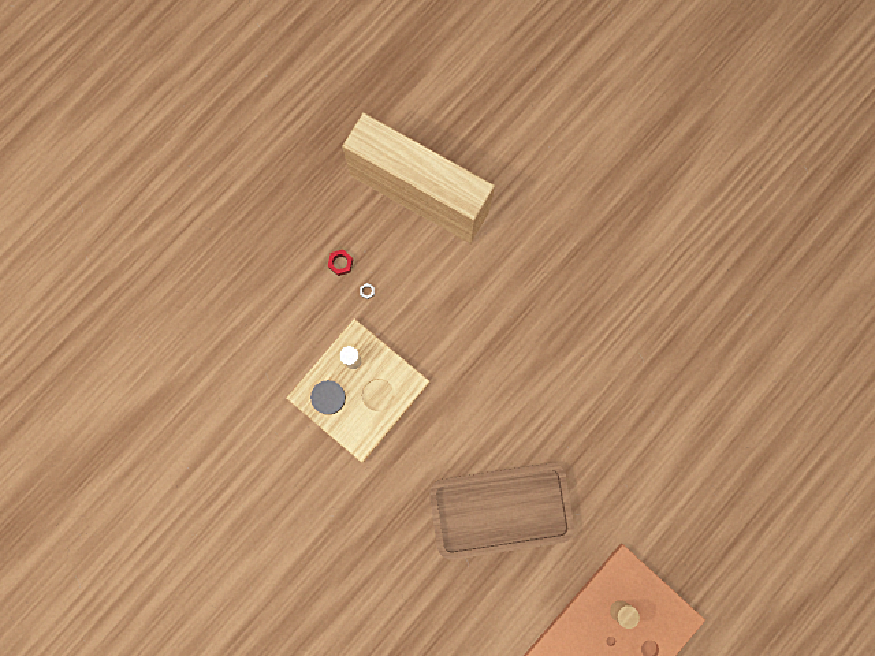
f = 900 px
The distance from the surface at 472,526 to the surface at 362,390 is 4.7 inches.
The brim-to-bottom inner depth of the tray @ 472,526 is 0.3 inches.
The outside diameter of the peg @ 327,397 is 0.9 inches.
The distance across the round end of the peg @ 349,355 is 0.5 inches.
